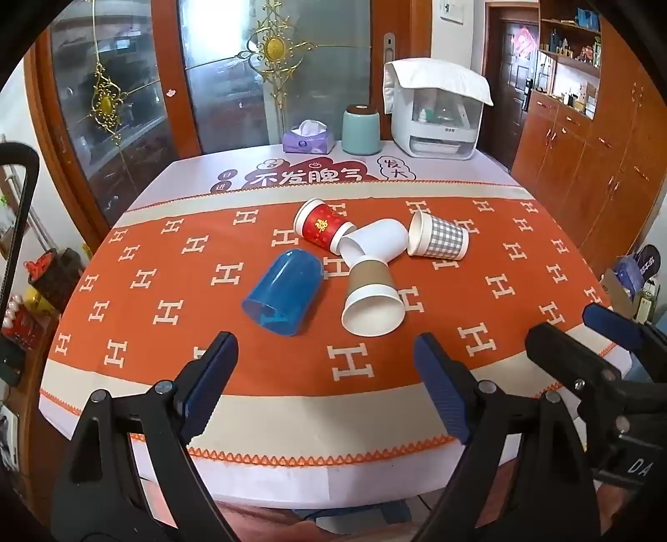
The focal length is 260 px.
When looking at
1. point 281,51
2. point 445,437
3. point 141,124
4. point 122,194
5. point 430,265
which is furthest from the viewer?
point 141,124

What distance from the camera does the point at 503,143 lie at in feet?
7.922

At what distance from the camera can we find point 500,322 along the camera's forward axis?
0.307 meters

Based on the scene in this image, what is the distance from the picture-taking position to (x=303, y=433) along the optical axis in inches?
8.96

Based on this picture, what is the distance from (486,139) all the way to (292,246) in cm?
363.5

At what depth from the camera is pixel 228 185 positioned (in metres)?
0.595

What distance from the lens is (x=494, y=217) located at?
1.582 ft

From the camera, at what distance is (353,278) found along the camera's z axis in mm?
310

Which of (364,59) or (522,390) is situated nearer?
(522,390)

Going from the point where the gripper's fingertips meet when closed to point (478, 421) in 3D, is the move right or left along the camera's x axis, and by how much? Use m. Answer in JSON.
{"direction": "right", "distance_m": 0.048}

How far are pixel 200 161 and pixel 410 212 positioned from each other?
677 millimetres

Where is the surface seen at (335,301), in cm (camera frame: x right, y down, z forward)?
(1.1, 5.3, 34.9)

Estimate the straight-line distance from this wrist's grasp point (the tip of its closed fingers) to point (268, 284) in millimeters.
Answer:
178

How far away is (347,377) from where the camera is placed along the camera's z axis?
0.274 meters

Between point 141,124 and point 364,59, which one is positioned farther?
point 141,124

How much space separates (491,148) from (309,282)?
11.774ft

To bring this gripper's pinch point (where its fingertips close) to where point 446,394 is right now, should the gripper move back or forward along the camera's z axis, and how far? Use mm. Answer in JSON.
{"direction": "back", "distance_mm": 50}

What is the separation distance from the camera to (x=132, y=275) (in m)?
0.387

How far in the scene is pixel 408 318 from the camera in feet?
1.067

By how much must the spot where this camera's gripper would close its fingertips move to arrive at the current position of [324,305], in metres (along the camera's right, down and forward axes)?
(-0.004, 0.024, 0.214)

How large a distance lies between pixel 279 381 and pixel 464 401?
0.243 meters

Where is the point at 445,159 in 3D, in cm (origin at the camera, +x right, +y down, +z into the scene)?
(36.2, -31.7, 68.9)

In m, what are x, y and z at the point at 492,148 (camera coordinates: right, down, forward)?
(2.194, -1.522, 2.666)

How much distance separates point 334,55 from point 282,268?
0.728 m

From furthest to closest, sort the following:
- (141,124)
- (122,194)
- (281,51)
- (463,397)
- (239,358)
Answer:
(141,124) → (122,194) → (281,51) → (239,358) → (463,397)

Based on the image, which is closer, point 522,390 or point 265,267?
point 522,390

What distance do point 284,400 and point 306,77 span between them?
0.856m
